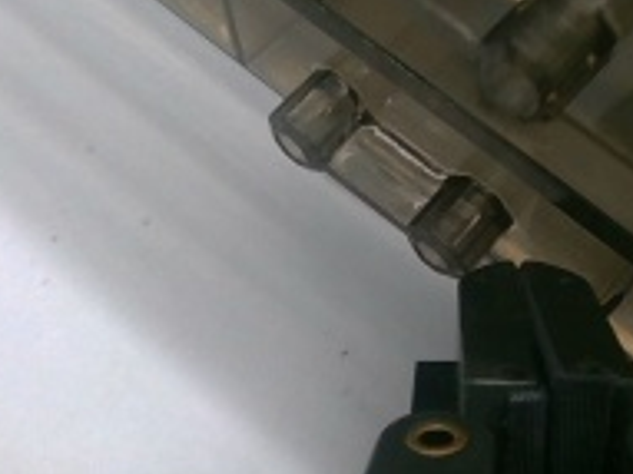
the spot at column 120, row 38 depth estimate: 13.3 cm
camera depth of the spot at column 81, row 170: 12.4 cm
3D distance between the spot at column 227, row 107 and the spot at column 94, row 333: 4.3 cm
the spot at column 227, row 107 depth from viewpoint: 12.8 cm
